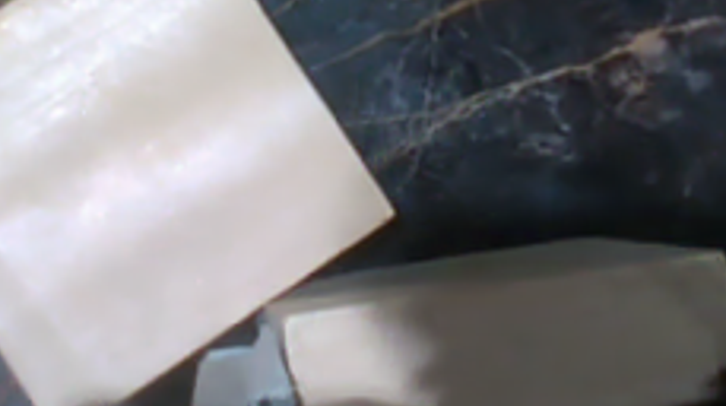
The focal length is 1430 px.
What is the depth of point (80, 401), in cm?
20.9
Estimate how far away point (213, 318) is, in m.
0.21
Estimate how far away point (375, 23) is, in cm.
27.4
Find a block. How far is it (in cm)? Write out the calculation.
Location: (112, 147)
Endpoints: (13, 2), (227, 328)
Apparent span = √((227 - 13)² + (328 - 2)²) = 390 px
Actual span ≈ 5.8 cm
Depth = focal length × actual span / apparent span = 1430 × 5.8 / 390 = 21.3 cm
